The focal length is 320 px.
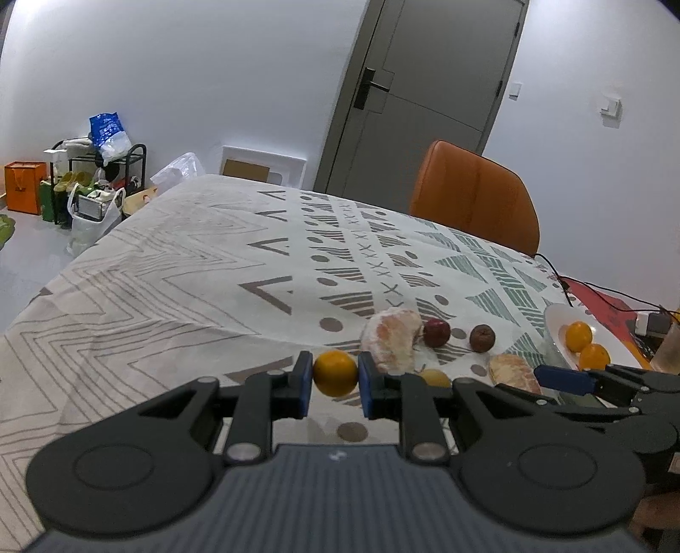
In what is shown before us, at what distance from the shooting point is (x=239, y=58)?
4.144ft

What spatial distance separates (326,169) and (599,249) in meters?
1.38

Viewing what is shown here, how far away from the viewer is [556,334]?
31.3 cm

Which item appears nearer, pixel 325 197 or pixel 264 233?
pixel 264 233

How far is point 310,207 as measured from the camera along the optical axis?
445 mm

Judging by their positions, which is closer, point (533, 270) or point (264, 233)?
point (264, 233)

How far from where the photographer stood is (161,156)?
1.48 m

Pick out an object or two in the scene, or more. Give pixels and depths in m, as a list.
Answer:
- small orange [335,373]: 0.129 m
- patterned tablecloth [179,272]: 0.238 m

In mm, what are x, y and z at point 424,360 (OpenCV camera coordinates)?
(69, 60, 240)

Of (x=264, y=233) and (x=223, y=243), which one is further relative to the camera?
(x=264, y=233)

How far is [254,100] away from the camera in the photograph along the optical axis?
4.605 ft

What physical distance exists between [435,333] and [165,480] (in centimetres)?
23.4

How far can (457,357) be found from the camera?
0.828ft

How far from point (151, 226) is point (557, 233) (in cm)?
135.3

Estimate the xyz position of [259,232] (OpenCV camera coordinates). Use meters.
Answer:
(-0.086, -0.057, 0.341)

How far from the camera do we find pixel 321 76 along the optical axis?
1.37m

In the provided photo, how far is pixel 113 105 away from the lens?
126.2cm

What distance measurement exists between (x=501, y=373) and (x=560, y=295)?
36.4cm
